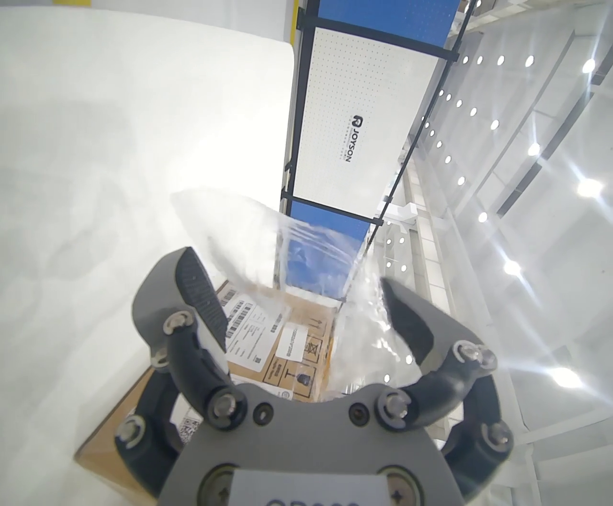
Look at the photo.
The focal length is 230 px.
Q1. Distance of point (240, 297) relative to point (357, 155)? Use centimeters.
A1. 211.4 centimeters

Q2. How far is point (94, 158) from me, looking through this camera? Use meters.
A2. 0.112 meters

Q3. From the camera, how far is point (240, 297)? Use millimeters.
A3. 306 millimeters

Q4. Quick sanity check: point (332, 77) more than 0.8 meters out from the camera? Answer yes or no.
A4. yes

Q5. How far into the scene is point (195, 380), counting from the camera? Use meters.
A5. 0.066 meters

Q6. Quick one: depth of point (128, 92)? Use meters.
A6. 0.117 meters

